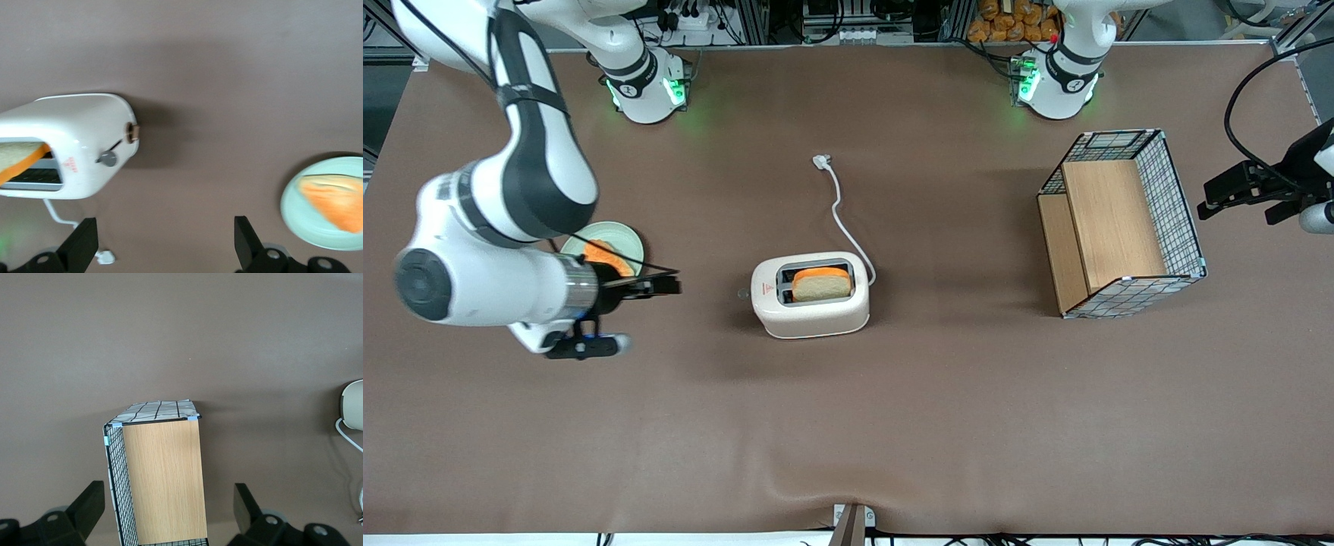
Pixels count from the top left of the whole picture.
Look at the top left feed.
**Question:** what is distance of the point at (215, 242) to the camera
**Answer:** 52.8 cm.

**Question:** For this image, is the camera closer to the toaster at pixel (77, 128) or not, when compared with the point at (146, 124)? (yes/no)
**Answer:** Yes.

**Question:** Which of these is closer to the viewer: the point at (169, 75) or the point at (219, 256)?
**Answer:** The point at (169, 75).

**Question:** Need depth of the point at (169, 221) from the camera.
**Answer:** 53.5 cm.

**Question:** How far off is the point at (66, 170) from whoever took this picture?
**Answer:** 32.1 cm.

